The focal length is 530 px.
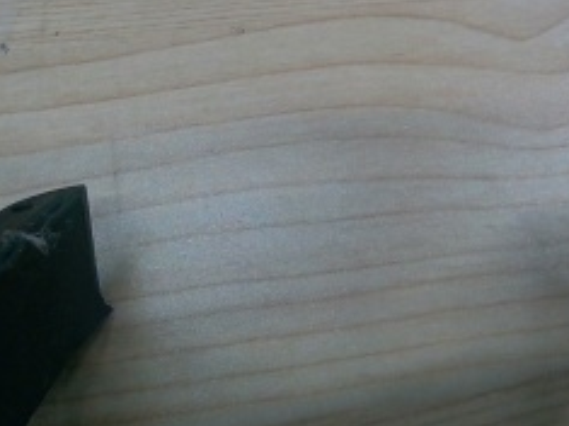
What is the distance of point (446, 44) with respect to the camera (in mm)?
121

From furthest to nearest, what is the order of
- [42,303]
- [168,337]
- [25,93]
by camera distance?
[25,93] → [168,337] → [42,303]

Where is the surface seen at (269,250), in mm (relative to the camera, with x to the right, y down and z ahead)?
(-3, 7, 102)

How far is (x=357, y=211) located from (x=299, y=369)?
3.2cm

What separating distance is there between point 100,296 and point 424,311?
0.059 m

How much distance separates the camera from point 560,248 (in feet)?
0.330

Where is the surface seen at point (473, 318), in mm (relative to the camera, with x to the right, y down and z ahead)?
(35, 19, 96)

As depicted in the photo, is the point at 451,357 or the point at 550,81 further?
the point at 550,81

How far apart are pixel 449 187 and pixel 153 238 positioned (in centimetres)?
6.0

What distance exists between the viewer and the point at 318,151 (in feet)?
0.362

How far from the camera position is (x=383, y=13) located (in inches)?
4.91

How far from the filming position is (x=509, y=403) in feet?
0.295

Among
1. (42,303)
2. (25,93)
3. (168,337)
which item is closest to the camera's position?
(42,303)

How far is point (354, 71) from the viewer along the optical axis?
118 mm

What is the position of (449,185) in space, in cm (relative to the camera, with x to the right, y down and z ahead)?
(3.4, -0.6, 10.6)

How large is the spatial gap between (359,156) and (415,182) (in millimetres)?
13

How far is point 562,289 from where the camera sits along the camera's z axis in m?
0.098

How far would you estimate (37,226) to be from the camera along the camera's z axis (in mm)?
76

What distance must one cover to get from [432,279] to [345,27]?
2.48 inches

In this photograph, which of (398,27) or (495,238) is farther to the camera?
(398,27)

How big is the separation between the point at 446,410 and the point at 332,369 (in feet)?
0.067

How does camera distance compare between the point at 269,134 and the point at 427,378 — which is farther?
the point at 269,134

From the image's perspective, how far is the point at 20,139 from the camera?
4.45 inches
